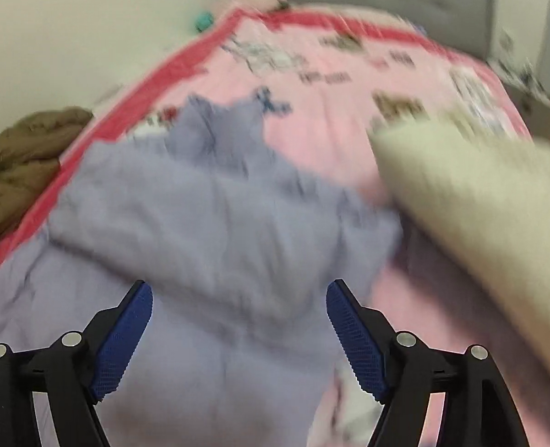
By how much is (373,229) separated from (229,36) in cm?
97.8

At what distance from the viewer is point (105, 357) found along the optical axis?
66mm

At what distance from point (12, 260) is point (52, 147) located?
0.321 m

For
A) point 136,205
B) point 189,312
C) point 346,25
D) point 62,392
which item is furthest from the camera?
point 346,25

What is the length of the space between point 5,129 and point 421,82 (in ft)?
3.916

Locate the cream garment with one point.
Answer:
(492, 220)

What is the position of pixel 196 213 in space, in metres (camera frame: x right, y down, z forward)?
(-0.092, -0.011, 0.320)

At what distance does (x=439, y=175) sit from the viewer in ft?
0.861

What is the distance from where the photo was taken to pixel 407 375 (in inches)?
2.48

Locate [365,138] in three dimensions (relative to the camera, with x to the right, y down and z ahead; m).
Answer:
(0.174, -0.158, 0.498)

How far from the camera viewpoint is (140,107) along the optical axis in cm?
59.6

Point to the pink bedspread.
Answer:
[332, 115]

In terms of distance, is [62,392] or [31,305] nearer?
[62,392]

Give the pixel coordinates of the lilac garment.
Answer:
(195, 220)

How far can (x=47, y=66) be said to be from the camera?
0.538 meters

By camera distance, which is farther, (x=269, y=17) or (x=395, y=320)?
(x=269, y=17)

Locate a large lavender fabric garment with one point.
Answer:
(204, 243)

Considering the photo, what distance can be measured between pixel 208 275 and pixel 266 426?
0.172 m

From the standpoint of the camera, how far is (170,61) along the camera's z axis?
2.483 ft

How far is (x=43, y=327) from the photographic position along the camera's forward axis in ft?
0.767

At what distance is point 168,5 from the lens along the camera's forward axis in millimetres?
917
